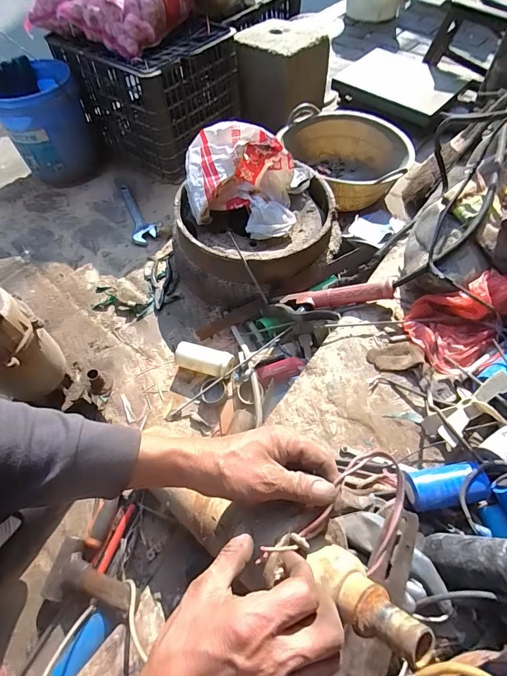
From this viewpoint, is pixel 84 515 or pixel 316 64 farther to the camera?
pixel 316 64

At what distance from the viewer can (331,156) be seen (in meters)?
1.268

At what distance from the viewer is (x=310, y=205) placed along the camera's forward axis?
0.970m

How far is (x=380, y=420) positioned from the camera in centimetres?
60.1

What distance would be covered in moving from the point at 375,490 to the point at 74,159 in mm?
1337

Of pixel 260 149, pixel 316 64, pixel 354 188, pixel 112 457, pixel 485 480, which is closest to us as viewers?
pixel 112 457

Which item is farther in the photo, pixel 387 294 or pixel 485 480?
pixel 387 294

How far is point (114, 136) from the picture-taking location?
1399 mm

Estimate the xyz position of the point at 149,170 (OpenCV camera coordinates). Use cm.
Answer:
(-35.4, -57.1, 128.6)

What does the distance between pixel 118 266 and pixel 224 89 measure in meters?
0.666

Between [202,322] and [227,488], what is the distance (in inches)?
25.25

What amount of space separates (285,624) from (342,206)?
3.434ft

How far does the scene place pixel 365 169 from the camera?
1.251 meters

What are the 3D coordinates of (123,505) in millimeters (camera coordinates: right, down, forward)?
(-235, 303, 681)

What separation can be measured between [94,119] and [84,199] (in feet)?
1.332

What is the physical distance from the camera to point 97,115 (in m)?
1.377

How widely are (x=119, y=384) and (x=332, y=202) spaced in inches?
25.95

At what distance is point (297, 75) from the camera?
1226mm

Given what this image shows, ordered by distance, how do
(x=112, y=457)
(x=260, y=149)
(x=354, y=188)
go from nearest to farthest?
(x=112, y=457)
(x=260, y=149)
(x=354, y=188)

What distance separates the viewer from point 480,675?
1.166 ft

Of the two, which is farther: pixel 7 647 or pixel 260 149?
pixel 260 149

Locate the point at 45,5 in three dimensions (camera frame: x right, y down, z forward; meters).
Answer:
(-0.648, -1.036, 1.171)

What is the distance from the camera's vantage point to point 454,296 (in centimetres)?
65.5
